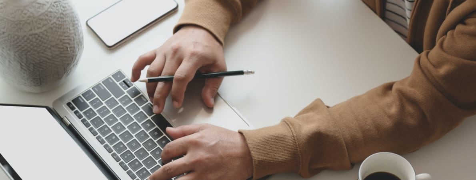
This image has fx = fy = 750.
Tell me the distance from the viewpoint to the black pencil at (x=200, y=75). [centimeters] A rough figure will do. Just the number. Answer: 112
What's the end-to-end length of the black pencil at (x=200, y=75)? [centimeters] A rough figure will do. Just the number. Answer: 17
